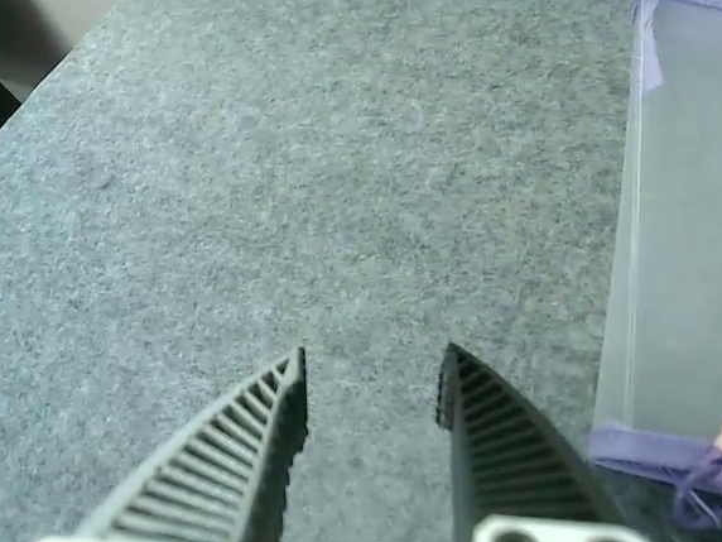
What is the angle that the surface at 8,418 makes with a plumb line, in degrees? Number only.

90

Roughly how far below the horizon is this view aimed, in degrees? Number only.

58

